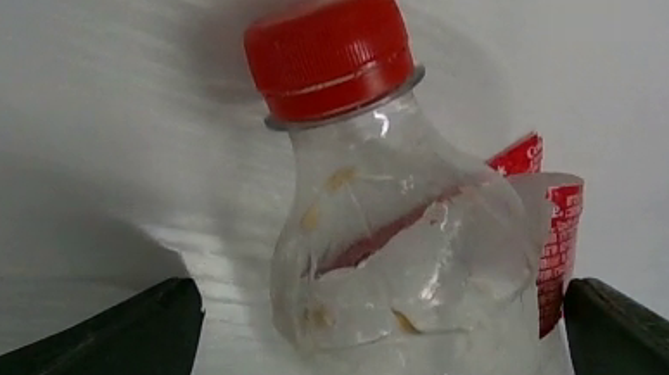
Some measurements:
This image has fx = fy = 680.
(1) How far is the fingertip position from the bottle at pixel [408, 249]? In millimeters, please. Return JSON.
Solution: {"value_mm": 26}
